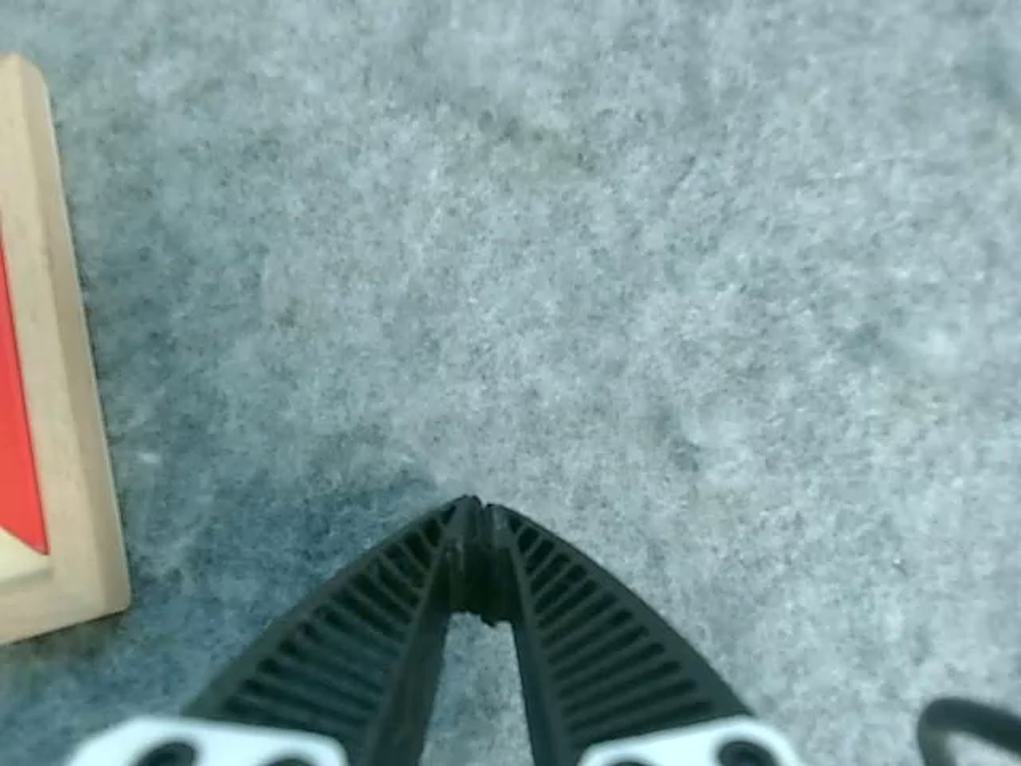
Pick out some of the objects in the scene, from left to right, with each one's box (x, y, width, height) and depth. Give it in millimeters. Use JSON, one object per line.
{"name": "red puzzle piece", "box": [0, 243, 48, 311], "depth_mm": 138}
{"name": "wooden puzzle tray", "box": [0, 56, 129, 587], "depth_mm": 136}

